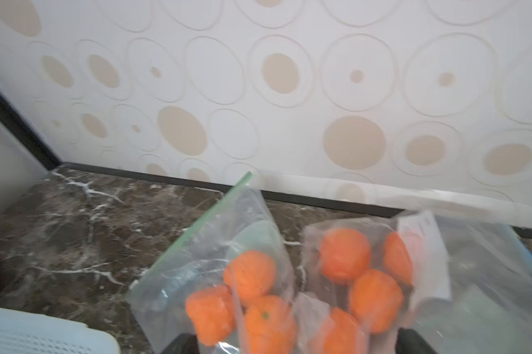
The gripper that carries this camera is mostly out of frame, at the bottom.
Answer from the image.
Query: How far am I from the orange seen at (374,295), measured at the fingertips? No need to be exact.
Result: 25 centimetres
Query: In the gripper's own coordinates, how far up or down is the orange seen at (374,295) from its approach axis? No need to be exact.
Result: down by 15 centimetres
